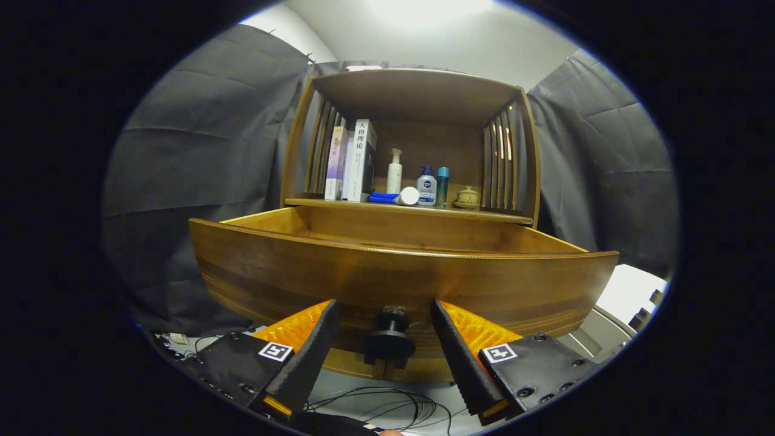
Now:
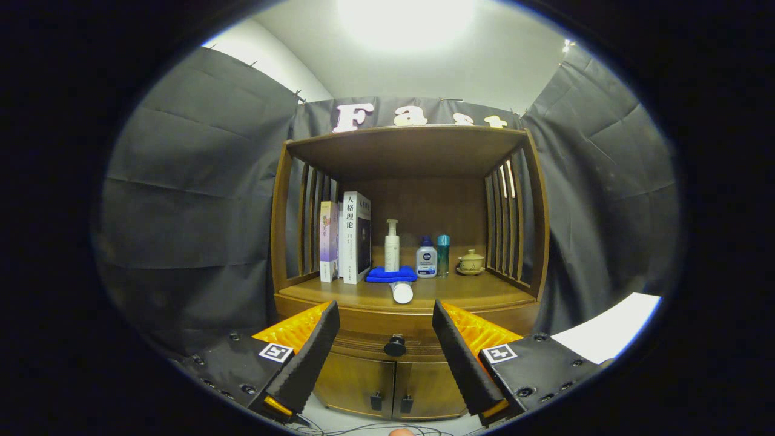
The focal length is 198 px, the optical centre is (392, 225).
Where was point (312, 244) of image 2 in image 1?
[319, 169]
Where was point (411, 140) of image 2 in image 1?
[420, 82]
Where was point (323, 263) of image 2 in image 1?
[329, 180]
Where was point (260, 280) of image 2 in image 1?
hidden
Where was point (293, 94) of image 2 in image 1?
[305, 56]
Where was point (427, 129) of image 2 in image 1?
[435, 73]
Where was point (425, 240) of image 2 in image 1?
[426, 170]
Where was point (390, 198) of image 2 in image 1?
[395, 137]
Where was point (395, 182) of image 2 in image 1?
[400, 124]
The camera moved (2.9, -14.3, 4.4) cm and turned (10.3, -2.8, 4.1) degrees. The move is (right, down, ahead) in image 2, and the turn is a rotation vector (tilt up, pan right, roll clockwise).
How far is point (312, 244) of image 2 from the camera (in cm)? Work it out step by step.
Match in image 1: (319, 169)
Lens distortion: too large to triangulate
Estimated depth ≈ 51.0 cm
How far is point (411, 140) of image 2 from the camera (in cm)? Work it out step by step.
Match in image 1: (420, 82)
Lens distortion: too large to triangulate
Estimated depth ≈ 40.4 cm
